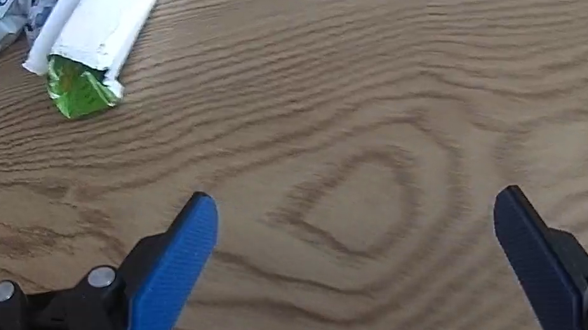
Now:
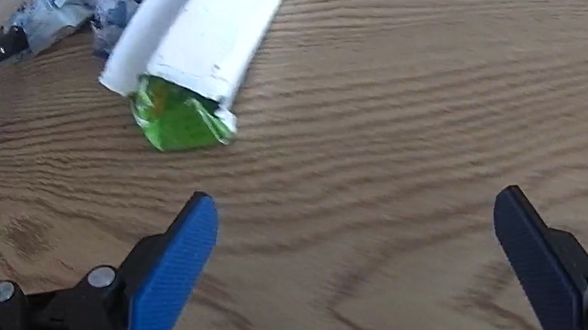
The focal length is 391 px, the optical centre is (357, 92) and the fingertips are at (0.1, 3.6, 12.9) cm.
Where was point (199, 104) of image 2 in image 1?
[91, 75]
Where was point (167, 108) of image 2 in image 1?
[73, 84]
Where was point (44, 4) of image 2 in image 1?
out of view
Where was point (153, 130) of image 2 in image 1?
[62, 101]
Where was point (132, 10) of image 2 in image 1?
[55, 13]
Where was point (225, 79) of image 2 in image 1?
[108, 53]
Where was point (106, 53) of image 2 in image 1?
[31, 47]
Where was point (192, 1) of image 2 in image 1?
out of view
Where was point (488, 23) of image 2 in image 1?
out of view
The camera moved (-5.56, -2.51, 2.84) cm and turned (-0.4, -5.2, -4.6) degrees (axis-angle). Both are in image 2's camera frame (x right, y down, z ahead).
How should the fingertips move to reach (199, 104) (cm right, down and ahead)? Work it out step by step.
Match in image 1: (91, 75)
Lens distortion: too large to triangulate
Estimated depth ~ 15.0 cm
Right of the camera ~ -6.4 cm
Down from the camera ~ 0.5 cm
From the fingertips = (right, down, depth) - fingertips = (-6.4, 0.5, 15.0) - (0.1, 3.6, 12.9) = (-6.5, -3.1, 2.1) cm
Between the fingers? no
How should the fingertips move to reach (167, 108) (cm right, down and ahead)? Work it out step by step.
Match in image 1: (73, 84)
Lens distortion: too large to triangulate
Estimated depth ~ 15.1 cm
Right of the camera ~ -8.0 cm
Down from the camera ~ 0.6 cm
From the fingertips = (right, down, depth) - fingertips = (-8.0, 0.6, 15.1) - (0.1, 3.6, 12.9) = (-8.1, -3.0, 2.2) cm
Between the fingers? no
